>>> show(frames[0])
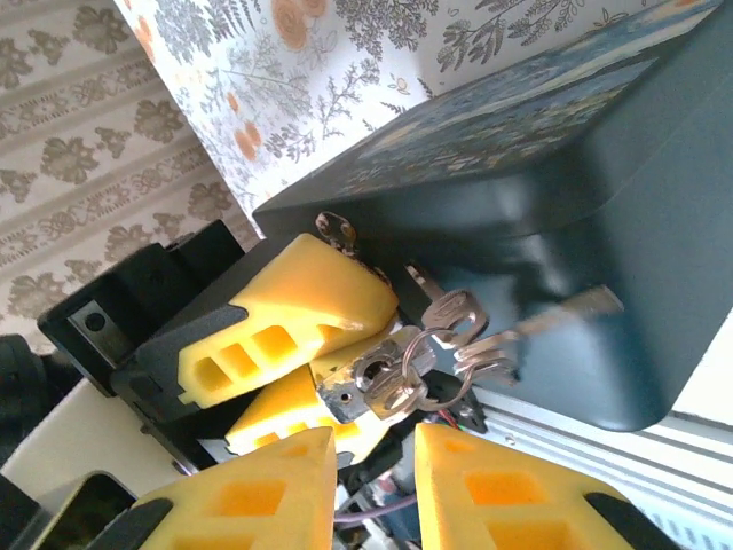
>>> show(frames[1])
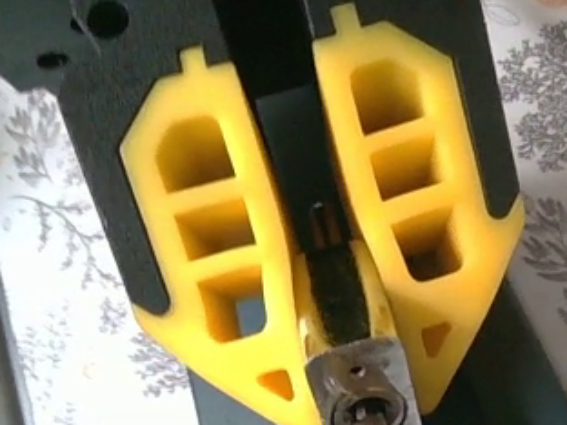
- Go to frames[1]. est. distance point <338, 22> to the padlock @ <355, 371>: 5cm
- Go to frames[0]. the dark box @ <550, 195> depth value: 8cm
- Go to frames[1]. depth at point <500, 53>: 32cm
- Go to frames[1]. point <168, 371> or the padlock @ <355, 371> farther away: point <168, 371>
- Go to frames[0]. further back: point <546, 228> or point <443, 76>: point <443, 76>
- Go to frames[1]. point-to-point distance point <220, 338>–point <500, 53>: 26cm
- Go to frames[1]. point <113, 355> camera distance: 34cm
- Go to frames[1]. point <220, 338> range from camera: 11cm
